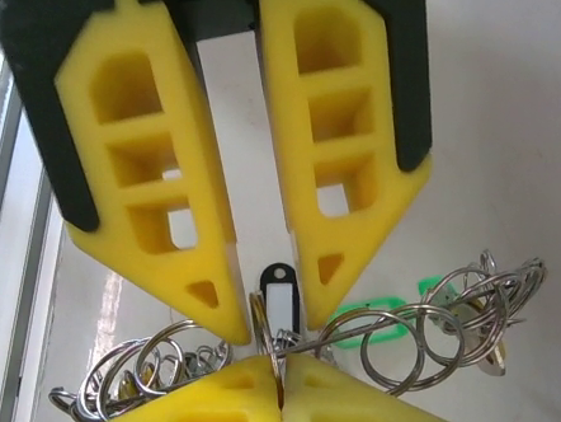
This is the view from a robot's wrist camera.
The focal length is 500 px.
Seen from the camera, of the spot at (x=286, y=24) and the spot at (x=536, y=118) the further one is the spot at (x=536, y=118).
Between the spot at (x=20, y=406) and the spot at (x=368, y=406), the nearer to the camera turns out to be the spot at (x=368, y=406).
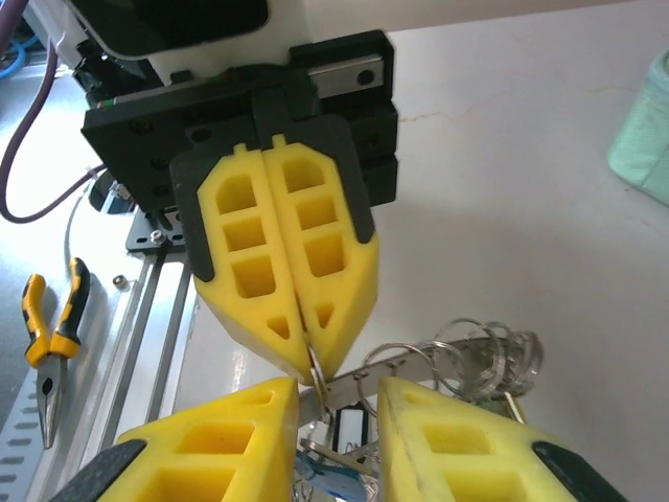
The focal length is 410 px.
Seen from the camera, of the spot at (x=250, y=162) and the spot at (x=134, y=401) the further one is the spot at (x=134, y=401).
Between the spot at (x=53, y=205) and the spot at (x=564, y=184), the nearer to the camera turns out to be the spot at (x=564, y=184).
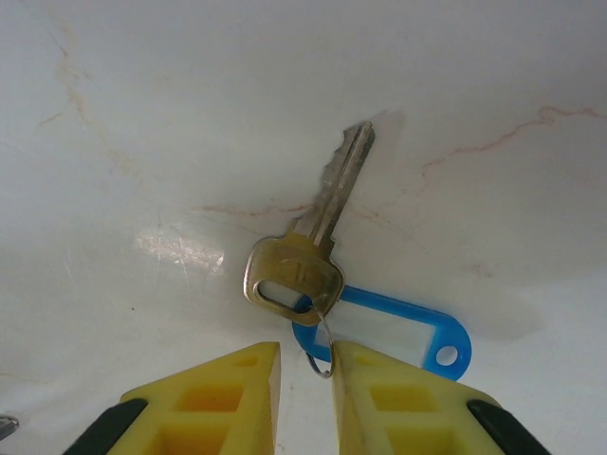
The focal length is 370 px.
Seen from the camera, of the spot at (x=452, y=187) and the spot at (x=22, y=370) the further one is the spot at (x=22, y=370).
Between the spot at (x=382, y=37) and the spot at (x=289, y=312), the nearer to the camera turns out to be the spot at (x=382, y=37).
